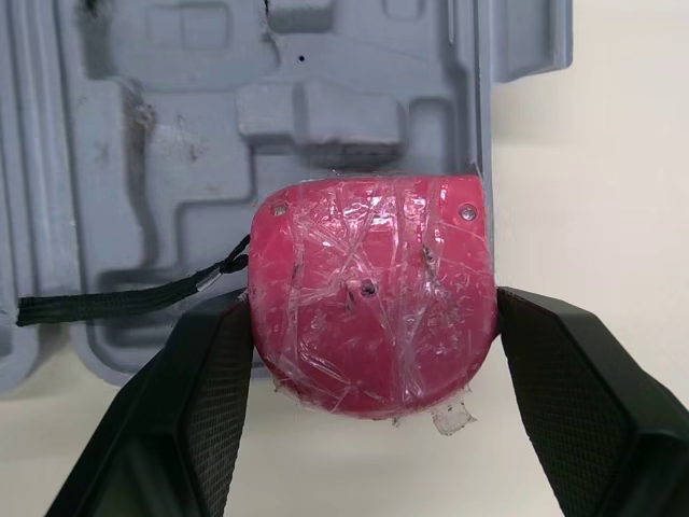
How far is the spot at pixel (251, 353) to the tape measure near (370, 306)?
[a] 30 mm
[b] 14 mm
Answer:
a
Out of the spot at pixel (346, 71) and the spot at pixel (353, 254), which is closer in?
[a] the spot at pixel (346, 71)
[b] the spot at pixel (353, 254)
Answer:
b
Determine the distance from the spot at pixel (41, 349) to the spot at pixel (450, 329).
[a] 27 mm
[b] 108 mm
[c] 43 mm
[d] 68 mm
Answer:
b
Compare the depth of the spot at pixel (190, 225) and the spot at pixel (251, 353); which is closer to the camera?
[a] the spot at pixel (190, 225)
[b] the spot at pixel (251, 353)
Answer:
b
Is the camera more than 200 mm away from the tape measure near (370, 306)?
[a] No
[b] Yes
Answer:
a
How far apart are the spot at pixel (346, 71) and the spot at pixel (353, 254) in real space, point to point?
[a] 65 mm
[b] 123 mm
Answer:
a
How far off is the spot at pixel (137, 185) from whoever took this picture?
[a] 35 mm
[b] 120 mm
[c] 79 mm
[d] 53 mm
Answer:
b
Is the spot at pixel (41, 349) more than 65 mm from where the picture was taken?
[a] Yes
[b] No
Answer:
a
